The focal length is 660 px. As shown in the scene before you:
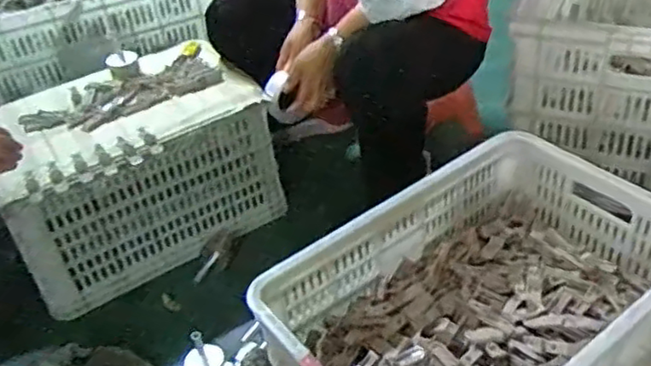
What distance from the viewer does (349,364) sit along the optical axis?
91.0 centimetres

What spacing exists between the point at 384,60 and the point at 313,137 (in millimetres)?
243

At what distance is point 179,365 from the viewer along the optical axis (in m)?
1.15

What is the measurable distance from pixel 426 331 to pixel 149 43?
111.5cm

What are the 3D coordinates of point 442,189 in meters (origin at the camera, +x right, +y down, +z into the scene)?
(0.178, 0.010, 0.993)

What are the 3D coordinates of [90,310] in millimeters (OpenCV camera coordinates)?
(-492, 268, 1396)

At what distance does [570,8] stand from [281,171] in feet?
2.89

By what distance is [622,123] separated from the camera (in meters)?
1.21

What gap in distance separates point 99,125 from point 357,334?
2.338 ft

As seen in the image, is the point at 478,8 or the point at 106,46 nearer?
the point at 478,8

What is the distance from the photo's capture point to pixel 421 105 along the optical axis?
138.3 cm

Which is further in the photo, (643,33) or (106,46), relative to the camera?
(106,46)

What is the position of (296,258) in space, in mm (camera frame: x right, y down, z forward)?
(-40, 104, 909)

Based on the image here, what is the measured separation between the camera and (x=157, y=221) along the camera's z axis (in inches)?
52.69

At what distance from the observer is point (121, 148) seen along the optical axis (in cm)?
120.7

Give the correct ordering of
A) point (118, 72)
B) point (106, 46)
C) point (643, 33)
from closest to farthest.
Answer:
point (643, 33)
point (118, 72)
point (106, 46)

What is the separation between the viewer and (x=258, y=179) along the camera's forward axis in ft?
4.65

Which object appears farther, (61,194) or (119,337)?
(119,337)

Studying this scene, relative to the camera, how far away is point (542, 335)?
0.94 m

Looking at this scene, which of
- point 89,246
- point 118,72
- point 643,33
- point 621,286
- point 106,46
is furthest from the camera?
point 106,46

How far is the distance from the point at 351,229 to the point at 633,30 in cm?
62.9

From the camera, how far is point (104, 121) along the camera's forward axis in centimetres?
132.4

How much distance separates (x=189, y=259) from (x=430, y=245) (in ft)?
2.05
